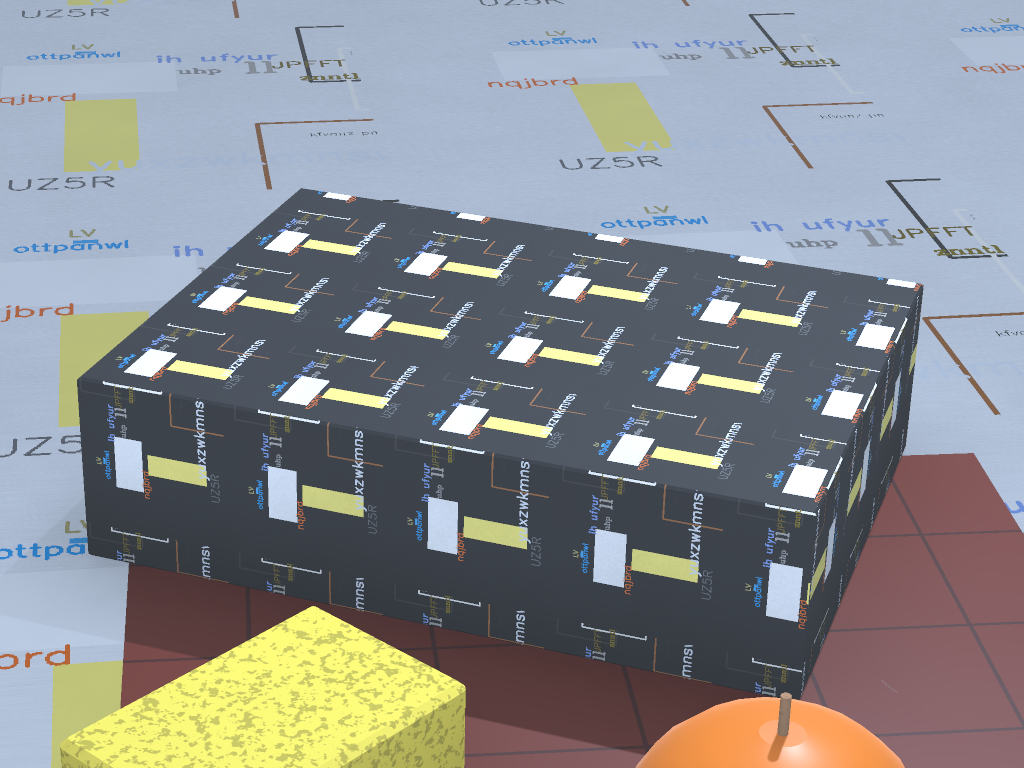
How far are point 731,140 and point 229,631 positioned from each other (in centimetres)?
46.0

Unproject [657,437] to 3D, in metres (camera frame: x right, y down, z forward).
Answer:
(0.042, 0.015, 0.669)

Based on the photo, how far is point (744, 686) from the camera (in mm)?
663

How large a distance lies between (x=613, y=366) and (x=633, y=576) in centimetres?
7.8

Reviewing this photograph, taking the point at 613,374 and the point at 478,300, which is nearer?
the point at 613,374

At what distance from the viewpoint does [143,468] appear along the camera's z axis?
70.1cm

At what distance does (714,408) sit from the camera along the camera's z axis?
2.253ft

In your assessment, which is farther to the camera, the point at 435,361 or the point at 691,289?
the point at 691,289

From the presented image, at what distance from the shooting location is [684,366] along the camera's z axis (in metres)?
0.712

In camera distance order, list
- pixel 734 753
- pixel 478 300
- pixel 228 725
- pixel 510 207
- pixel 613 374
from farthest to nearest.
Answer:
1. pixel 510 207
2. pixel 478 300
3. pixel 613 374
4. pixel 228 725
5. pixel 734 753

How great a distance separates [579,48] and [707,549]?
22.58 inches

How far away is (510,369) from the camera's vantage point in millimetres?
707

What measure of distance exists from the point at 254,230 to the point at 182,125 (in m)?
0.282

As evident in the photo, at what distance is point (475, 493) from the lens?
2.184 feet

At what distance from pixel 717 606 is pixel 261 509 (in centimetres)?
14.0

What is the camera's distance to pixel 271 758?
22.44 inches

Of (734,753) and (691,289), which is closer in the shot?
(734,753)

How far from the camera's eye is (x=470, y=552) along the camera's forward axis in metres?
0.675

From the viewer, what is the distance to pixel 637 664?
2.205 ft

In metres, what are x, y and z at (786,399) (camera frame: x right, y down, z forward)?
(0.082, 0.005, 0.693)

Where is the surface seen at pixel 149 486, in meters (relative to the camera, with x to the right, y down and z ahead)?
(-0.109, 0.031, 0.703)

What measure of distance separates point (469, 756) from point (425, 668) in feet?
0.129

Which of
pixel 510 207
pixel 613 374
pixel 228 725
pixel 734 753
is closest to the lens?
pixel 734 753
